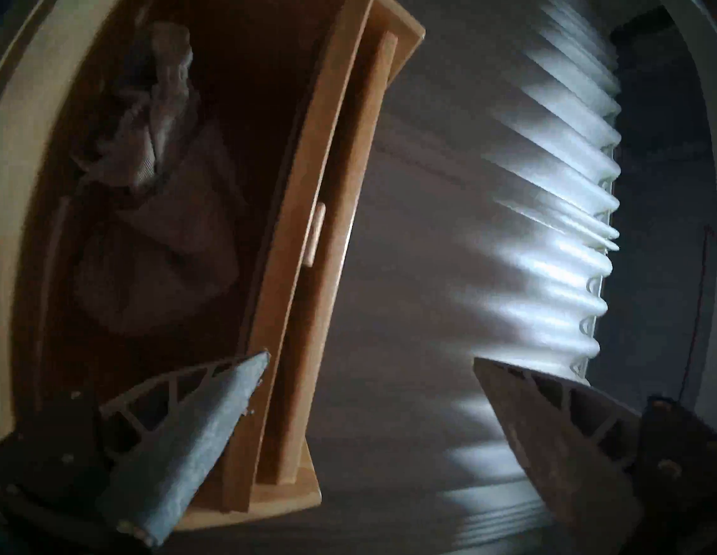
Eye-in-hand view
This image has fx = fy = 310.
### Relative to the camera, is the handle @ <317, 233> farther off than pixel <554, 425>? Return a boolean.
true

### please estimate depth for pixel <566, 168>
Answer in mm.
1398 millimetres

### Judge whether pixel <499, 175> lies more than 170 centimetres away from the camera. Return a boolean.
false

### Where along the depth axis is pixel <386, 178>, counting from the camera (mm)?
1093 millimetres

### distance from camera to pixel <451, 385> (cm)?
123.9 centimetres

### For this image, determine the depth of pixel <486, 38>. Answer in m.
1.186 metres

